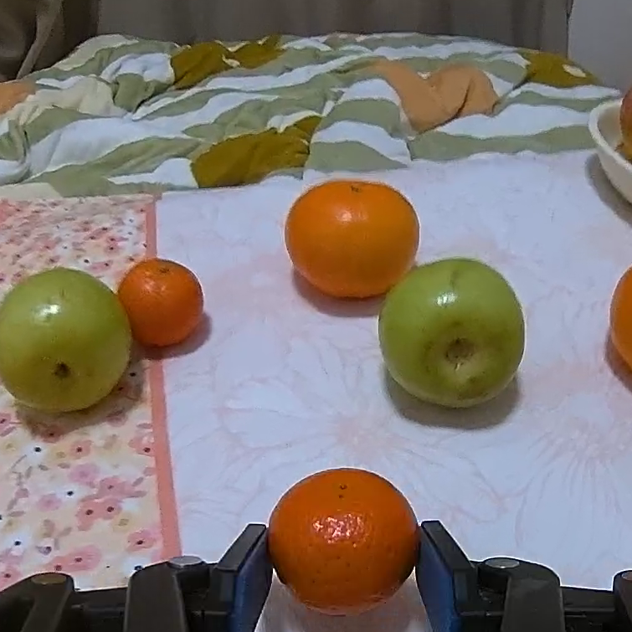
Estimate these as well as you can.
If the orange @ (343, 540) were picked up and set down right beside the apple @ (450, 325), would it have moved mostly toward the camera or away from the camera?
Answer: away from the camera
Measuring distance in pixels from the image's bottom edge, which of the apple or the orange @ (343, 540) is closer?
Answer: the orange
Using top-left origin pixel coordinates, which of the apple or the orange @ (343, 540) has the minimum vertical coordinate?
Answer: the apple
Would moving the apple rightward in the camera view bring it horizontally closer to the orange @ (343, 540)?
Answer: no
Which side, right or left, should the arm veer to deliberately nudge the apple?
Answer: right
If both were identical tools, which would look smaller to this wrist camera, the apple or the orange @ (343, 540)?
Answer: the apple
